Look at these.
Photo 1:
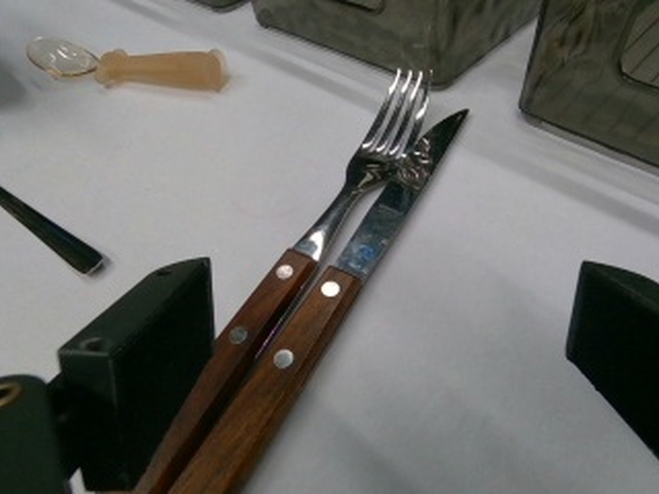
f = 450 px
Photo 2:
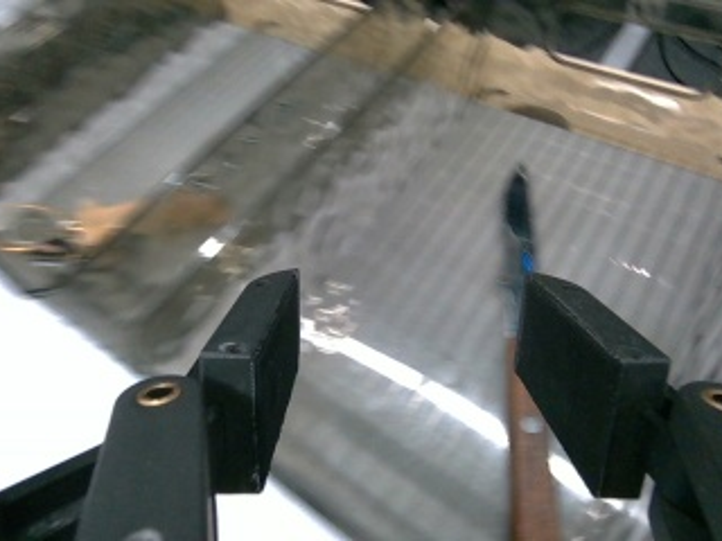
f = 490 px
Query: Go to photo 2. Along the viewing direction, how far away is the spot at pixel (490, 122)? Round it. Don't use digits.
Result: twelve inches
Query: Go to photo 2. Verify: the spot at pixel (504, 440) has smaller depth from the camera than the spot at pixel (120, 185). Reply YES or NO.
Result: YES
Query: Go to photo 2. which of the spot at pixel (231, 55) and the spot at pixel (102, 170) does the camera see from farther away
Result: the spot at pixel (231, 55)
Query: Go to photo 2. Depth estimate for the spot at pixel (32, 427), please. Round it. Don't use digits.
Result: nine inches
